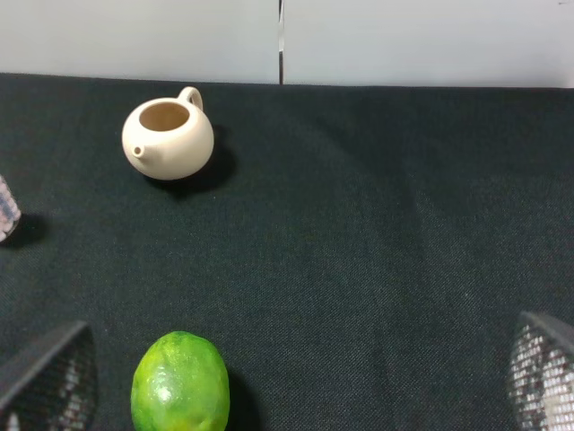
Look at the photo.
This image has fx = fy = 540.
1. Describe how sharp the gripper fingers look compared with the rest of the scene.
The gripper fingers look blurry, while the rest of the scene is fairly sharp.
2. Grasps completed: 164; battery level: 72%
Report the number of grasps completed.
164 grasps have been completed.
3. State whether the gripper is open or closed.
The gripper is open, with its two fingers wide apart.
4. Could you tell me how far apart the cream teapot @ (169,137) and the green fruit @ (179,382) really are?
9.6 inches
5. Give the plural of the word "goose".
Geese
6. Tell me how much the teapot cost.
Can't tell from the photo.
